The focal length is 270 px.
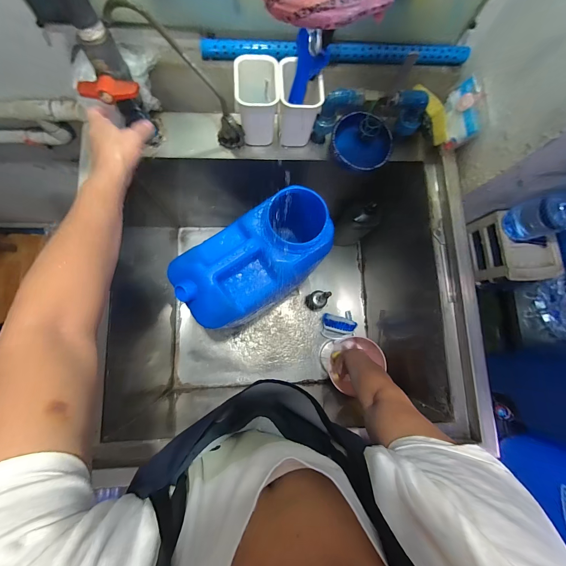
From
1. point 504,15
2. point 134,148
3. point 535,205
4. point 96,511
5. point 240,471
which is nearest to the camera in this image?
point 96,511

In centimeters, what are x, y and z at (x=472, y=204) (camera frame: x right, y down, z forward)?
(42.6, -17.5, 61.2)

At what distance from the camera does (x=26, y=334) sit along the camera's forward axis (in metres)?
0.243

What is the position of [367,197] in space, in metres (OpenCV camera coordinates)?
(0.235, -0.236, 0.752)

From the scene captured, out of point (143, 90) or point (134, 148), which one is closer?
point (134, 148)

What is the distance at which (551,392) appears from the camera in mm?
613

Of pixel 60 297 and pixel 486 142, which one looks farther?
pixel 486 142

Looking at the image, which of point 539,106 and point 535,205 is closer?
point 539,106

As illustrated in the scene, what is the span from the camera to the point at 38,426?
0.631ft

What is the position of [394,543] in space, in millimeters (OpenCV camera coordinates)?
(78, 183, 189)

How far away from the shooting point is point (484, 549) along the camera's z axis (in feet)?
0.601

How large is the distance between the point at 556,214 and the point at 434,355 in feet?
1.163

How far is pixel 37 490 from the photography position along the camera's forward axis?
0.162m

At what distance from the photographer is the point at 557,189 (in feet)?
1.697

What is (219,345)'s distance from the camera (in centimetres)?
84.2

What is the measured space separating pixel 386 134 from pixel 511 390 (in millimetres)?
695

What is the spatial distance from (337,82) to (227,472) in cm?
63.8

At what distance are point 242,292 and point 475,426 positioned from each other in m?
0.476

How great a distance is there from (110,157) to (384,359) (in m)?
0.688

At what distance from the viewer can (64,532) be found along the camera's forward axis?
0.512ft

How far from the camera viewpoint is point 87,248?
11.85 inches

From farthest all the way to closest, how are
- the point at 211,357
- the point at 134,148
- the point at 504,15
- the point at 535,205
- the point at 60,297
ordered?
the point at 211,357
the point at 535,205
the point at 504,15
the point at 134,148
the point at 60,297

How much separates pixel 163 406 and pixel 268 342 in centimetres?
38.2
